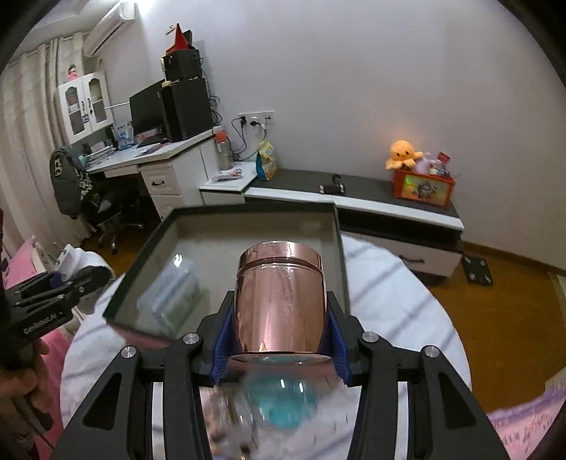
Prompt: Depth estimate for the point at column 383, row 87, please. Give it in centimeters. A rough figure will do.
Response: It's about 83 centimeters away.

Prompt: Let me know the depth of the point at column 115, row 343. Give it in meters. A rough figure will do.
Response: Maybe 0.22 meters.

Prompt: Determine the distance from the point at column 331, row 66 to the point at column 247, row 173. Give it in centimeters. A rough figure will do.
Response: Roughly 81 centimeters in a straight line.

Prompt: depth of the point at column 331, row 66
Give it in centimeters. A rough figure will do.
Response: It's roughly 85 centimeters from the lens.

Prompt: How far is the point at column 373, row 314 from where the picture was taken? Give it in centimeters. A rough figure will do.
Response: Roughly 23 centimeters from the viewpoint.

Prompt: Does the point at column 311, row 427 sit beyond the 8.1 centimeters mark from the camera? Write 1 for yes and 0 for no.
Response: 1

